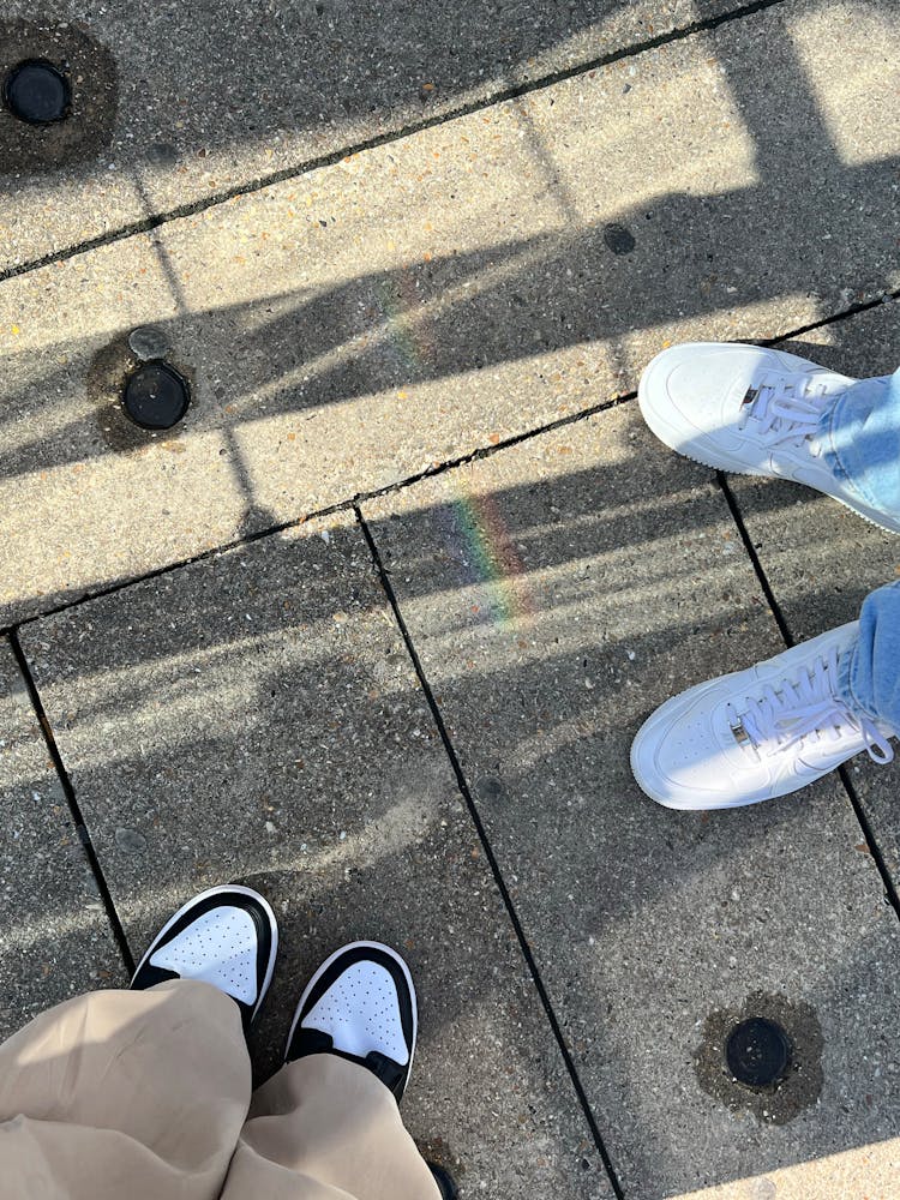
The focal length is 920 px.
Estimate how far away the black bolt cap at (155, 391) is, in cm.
228.1
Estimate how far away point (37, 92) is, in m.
2.295
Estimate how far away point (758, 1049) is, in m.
2.230
